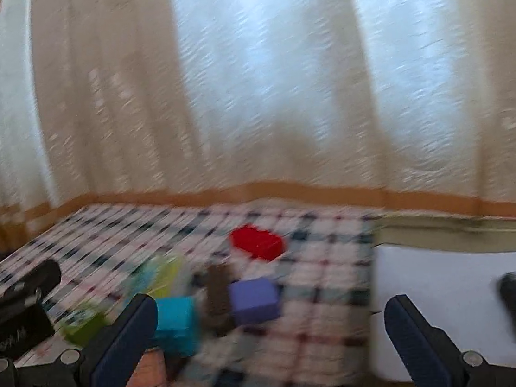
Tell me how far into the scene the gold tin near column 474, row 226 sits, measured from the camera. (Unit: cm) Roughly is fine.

25

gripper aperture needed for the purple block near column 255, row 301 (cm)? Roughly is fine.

4

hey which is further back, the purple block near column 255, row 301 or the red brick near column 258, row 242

red brick

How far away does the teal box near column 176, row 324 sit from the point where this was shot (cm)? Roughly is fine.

19

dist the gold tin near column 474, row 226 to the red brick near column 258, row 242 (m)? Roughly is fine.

0.25

